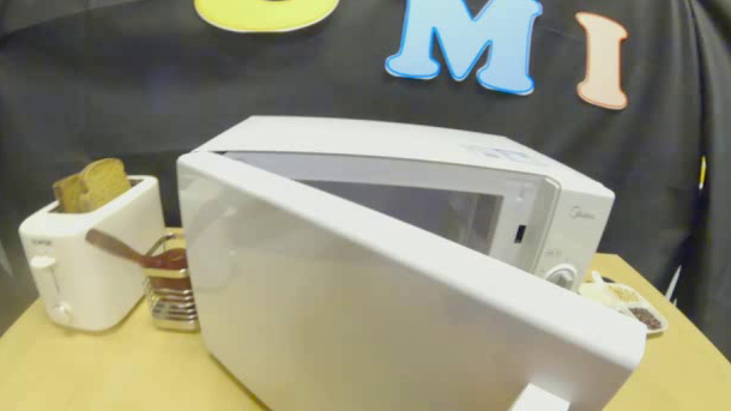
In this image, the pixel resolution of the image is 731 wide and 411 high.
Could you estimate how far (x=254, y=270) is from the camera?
0.866 ft

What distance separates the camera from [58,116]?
0.61 metres

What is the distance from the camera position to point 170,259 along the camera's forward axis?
0.43m

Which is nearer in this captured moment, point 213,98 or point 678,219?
point 213,98

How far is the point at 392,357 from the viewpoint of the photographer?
0.19 m

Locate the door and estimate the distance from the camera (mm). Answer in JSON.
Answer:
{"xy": [376, 342], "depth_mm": 195}

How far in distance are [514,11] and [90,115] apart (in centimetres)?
99.2

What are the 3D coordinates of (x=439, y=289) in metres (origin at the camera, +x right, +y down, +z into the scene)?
(0.033, 0.041, 0.162)

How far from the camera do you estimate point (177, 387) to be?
0.34 metres

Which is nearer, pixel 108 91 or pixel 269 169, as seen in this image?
pixel 269 169

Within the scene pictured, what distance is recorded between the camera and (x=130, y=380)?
0.34 metres

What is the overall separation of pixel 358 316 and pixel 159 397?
0.30 metres

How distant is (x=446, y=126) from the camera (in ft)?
2.85

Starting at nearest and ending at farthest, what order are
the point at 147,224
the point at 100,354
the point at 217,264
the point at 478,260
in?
1. the point at 478,260
2. the point at 217,264
3. the point at 100,354
4. the point at 147,224

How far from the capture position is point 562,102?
862 millimetres

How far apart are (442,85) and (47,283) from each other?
2.810 feet

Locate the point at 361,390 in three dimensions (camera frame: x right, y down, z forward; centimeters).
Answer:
(-0.2, 13.2, 21.5)

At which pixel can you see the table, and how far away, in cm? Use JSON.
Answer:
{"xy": [89, 391], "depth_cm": 30.1}

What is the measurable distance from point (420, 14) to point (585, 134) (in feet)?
1.78
